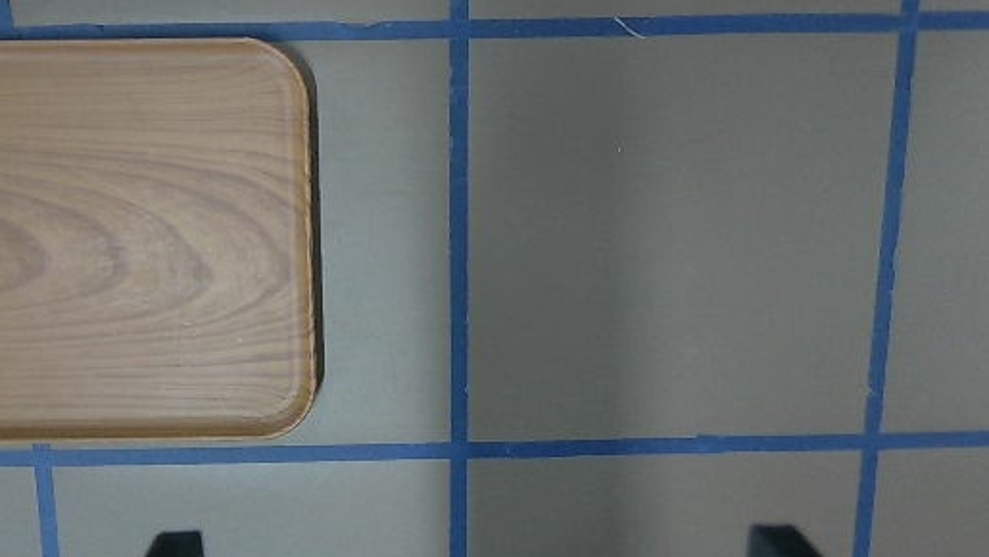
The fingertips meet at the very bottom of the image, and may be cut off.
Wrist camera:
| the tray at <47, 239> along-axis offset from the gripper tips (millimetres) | 336 |
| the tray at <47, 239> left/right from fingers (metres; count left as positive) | 0.209 |
